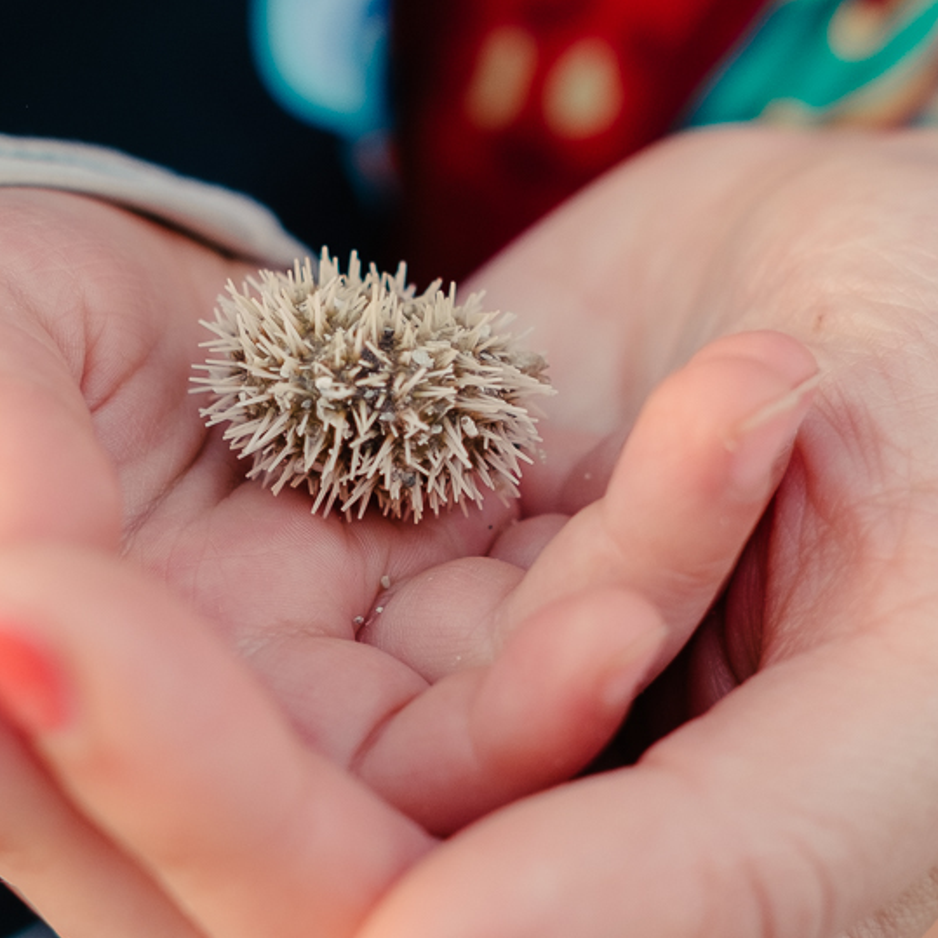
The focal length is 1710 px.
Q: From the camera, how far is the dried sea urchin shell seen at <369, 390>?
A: roughly 19.3 centimeters
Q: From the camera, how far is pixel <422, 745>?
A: roughly 15.4 centimeters
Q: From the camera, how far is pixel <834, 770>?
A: roughly 14.0 centimeters
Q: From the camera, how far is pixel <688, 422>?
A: roughly 15.4 centimeters
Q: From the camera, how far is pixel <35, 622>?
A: roughly 12.4 centimeters
